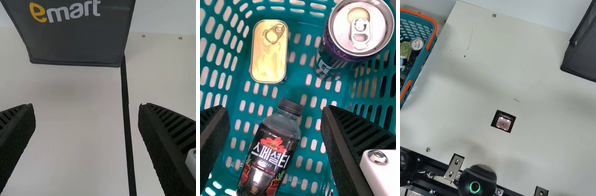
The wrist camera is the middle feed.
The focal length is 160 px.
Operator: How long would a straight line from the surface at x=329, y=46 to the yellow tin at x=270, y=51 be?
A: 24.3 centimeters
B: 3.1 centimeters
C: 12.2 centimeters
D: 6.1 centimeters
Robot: C
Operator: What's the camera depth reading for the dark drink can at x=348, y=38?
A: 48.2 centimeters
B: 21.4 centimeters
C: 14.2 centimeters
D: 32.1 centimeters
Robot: C
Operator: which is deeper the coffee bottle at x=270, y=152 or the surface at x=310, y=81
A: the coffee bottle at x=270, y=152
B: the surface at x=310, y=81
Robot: B
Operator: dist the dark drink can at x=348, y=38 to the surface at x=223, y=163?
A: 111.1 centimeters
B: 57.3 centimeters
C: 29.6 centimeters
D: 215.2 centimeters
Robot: C
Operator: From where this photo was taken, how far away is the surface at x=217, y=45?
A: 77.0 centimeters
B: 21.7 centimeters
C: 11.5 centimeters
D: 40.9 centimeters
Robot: B
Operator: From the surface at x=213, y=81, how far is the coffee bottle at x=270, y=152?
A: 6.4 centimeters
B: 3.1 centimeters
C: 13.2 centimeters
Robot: C
